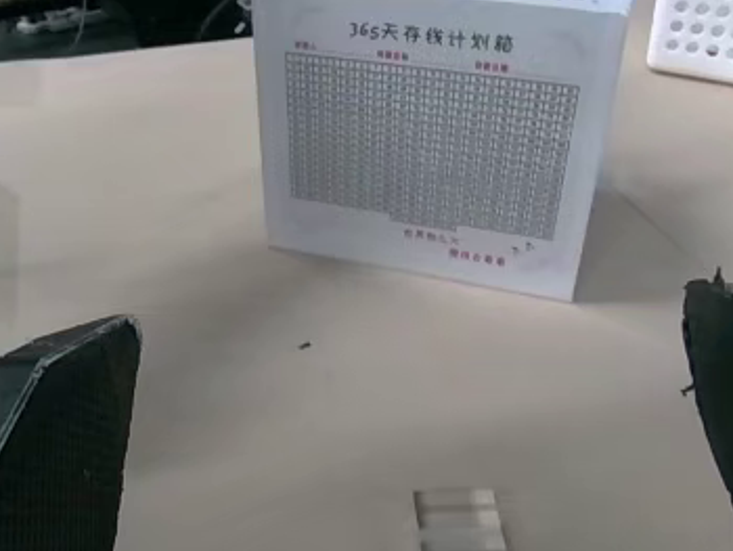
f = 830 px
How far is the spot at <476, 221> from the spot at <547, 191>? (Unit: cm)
Roughly 3.7 cm.

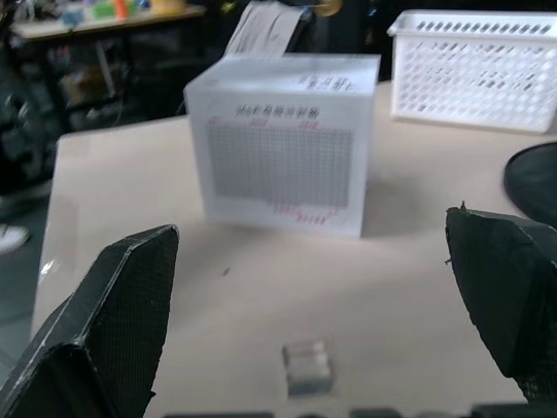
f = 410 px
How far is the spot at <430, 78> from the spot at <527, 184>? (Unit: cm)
Roughly 22.0 cm.

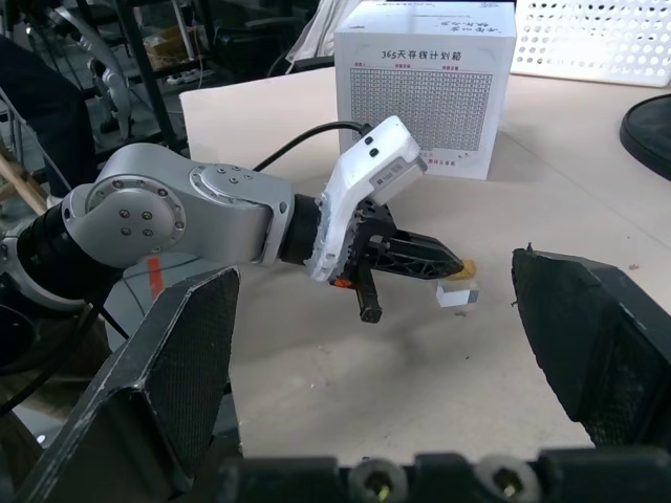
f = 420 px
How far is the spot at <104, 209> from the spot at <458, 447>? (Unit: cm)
Roughly 24.4 cm.

